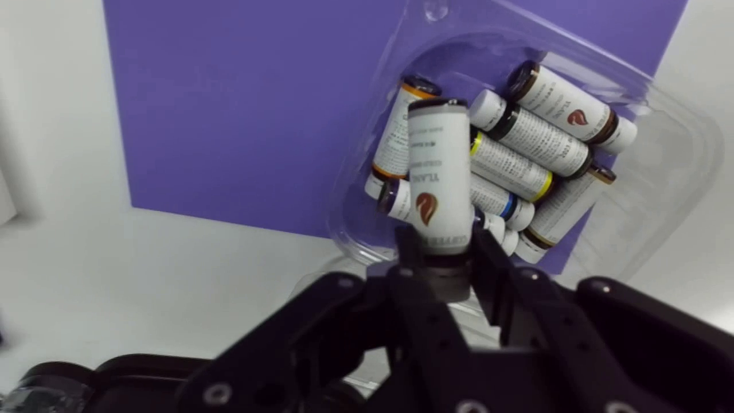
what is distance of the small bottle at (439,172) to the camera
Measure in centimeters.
It's 15.8 centimeters away.
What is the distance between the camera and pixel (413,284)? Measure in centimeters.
I'd estimate 12.1 centimeters.
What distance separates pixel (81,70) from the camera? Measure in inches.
Pixel (81,70) sits about 10.4 inches away.
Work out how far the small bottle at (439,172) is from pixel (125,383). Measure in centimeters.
It comes to 39.4 centimeters.
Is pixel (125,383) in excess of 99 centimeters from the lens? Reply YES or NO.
NO
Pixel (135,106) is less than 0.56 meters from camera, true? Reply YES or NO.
YES
